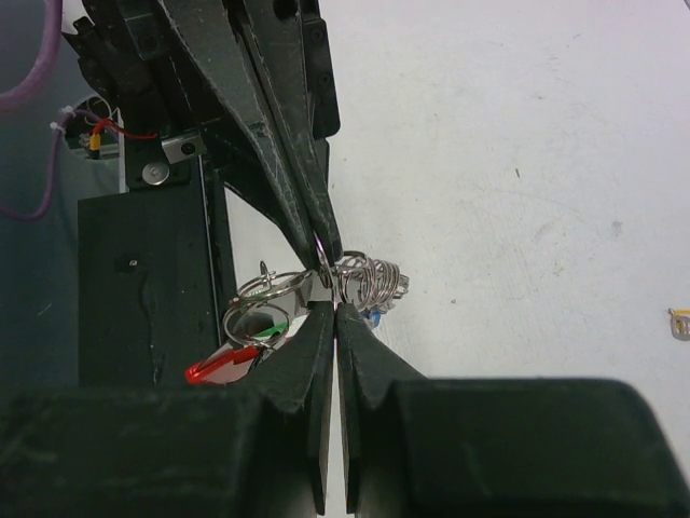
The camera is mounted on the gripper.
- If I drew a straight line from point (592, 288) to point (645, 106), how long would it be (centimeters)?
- The distance is about 28.4 cm.
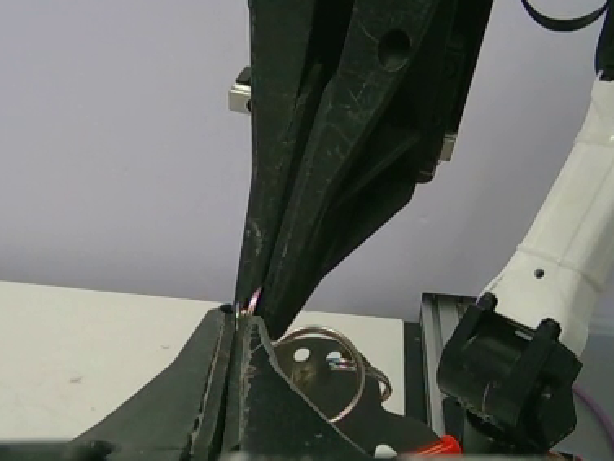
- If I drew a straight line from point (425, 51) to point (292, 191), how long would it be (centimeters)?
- The distance is about 5.1 cm.
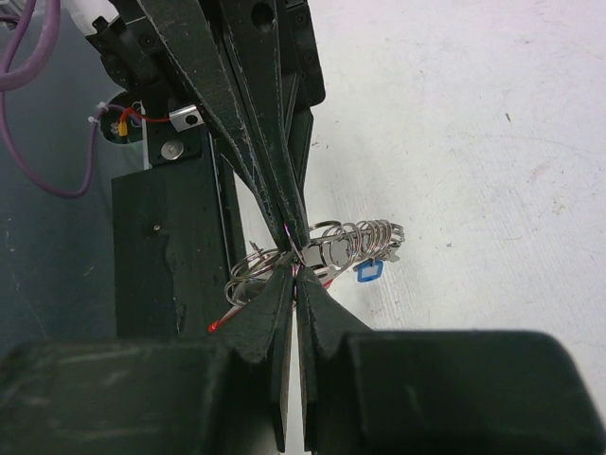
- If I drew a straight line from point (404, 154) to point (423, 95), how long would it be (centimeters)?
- The distance is about 9.3 cm.
